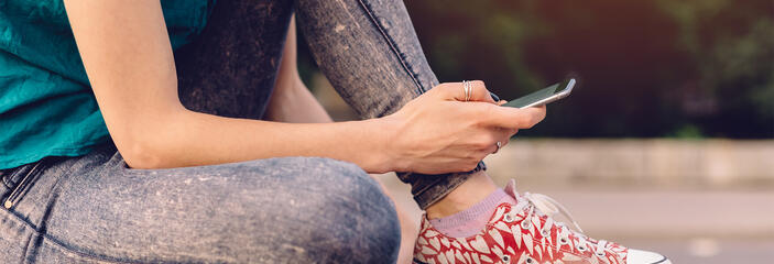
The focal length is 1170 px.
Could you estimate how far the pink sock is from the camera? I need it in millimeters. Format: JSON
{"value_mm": 1118}

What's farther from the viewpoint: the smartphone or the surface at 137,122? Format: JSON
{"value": "smartphone"}

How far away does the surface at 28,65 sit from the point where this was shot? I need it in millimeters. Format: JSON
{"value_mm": 1007}

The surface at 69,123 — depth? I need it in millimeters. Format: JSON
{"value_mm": 1018}

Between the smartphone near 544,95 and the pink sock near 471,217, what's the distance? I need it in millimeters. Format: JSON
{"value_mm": 136}

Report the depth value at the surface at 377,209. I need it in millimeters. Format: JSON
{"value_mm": 911}

